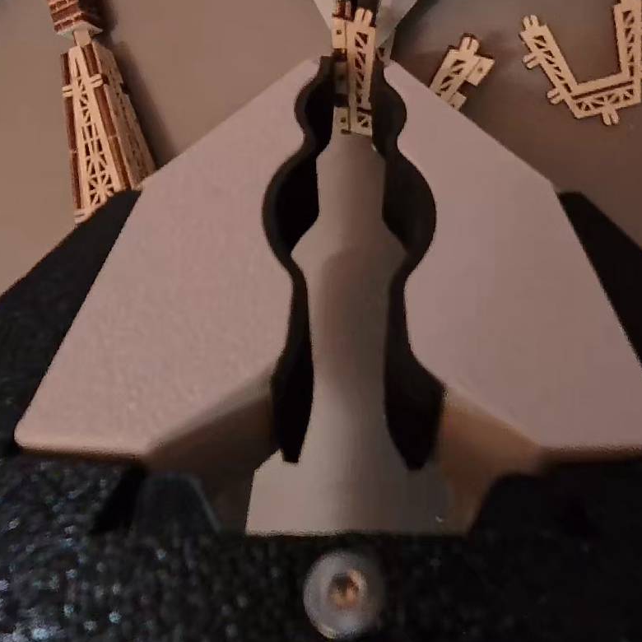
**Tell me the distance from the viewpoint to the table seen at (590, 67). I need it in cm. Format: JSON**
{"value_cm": 15.0}

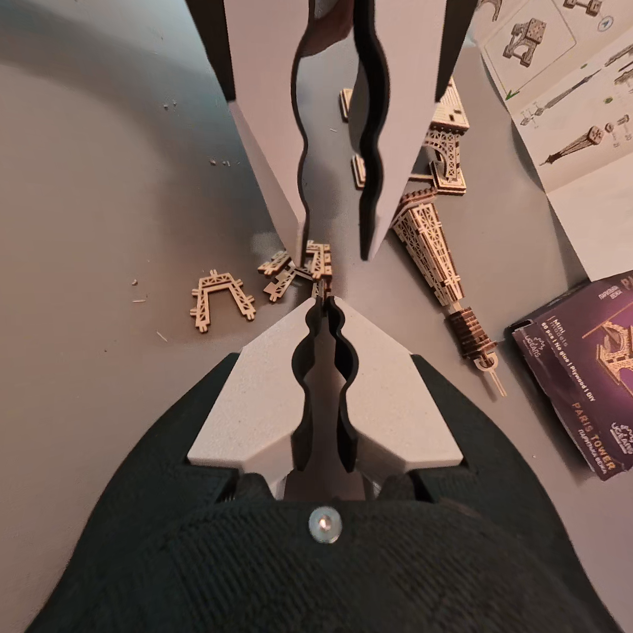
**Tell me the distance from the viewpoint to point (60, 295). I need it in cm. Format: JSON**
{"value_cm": 13.7}

